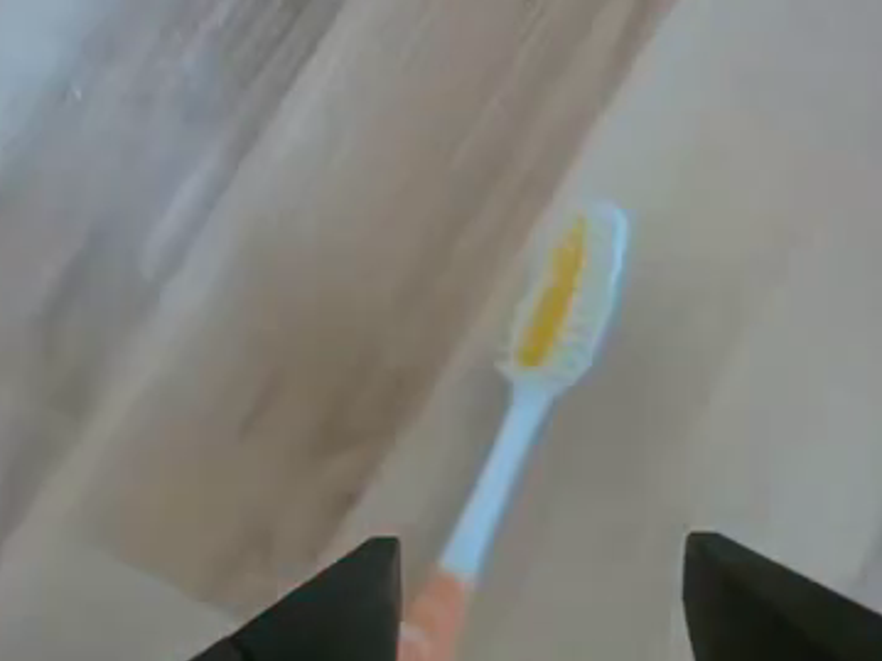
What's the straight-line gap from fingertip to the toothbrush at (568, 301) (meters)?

0.048 meters

